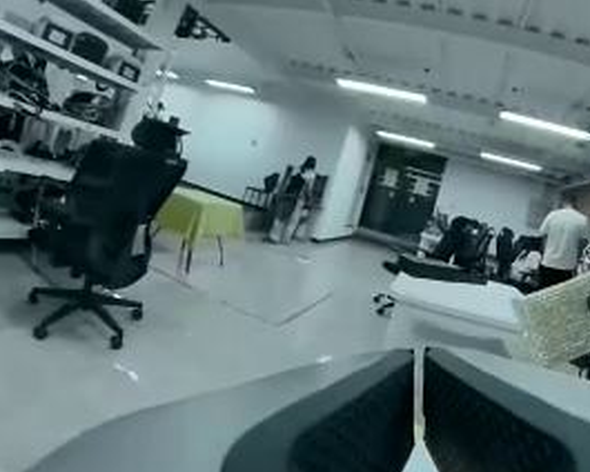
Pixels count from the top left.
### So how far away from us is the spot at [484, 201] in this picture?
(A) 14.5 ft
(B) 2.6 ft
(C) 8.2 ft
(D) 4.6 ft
(A) 14.5 ft

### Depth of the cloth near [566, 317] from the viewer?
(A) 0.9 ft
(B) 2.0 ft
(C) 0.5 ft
(A) 0.9 ft

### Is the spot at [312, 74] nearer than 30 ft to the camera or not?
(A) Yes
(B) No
(A) Yes

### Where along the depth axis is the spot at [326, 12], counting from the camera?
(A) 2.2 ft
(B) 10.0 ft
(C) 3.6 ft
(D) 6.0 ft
(B) 10.0 ft

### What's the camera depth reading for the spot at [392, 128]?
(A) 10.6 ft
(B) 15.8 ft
(B) 15.8 ft

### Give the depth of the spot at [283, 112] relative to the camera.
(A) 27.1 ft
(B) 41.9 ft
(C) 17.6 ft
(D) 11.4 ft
(C) 17.6 ft

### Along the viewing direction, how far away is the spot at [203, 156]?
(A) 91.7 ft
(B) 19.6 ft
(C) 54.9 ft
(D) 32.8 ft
(B) 19.6 ft

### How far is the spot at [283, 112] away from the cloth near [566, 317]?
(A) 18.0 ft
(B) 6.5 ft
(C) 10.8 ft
(A) 18.0 ft

